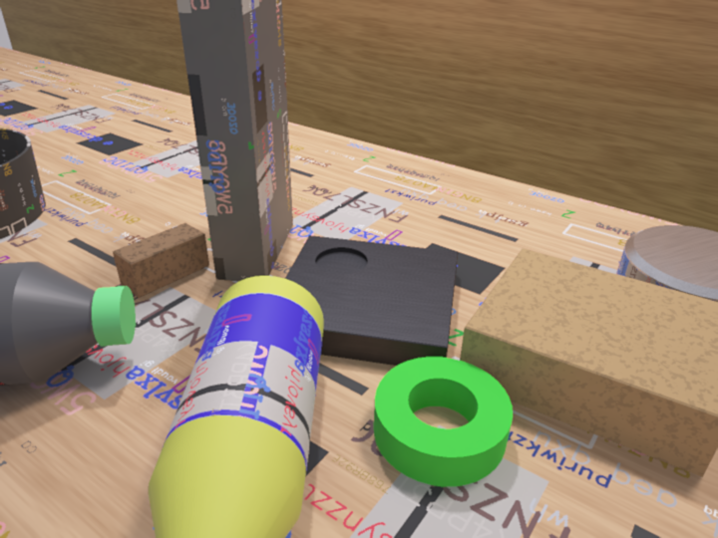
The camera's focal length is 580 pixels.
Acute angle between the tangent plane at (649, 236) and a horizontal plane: 0 degrees
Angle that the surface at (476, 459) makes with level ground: 89 degrees
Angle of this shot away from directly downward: 58 degrees
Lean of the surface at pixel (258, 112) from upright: 0 degrees
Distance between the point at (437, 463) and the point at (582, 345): 3.6 in
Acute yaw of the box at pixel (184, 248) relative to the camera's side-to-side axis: 48 degrees
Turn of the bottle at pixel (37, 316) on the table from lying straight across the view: 8 degrees
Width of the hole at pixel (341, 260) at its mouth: 1.3 in
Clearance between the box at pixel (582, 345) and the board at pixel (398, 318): 0.3 in
